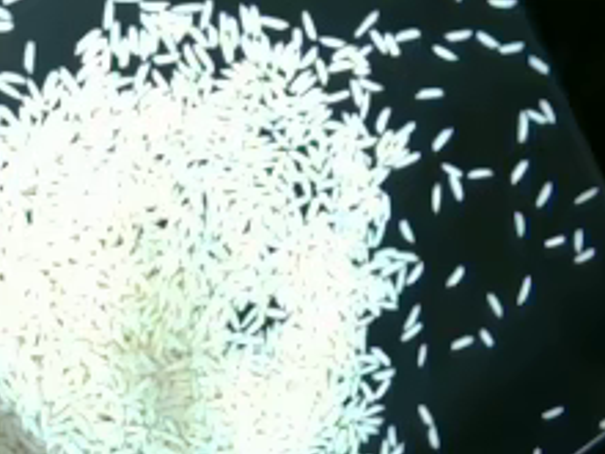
Looking at this photo, what's the depth of the spot at (576, 17)? Reply in plain English.
In camera coordinates, the spot at (576, 17) has a depth of 21 cm.
the spot at (125, 185) or the spot at (438, 287) nearer to camera
Reply in plain English.
Of the spot at (125, 185) and the spot at (438, 287), the lower depth value goes to the spot at (125, 185).
Along the viewing direction, how far away is the spot at (6, 193)? Reply in plain English.
From the lens, the spot at (6, 193) is about 18 cm away.
For the spot at (419, 414) and the spot at (237, 50), whose distance to the camera is larger? Reply in plain English.
Comparing the spot at (237, 50) and the spot at (419, 414), the more distant object is the spot at (419, 414).
Is the spot at (86, 298) at less than 40 cm from the camera?
Yes.
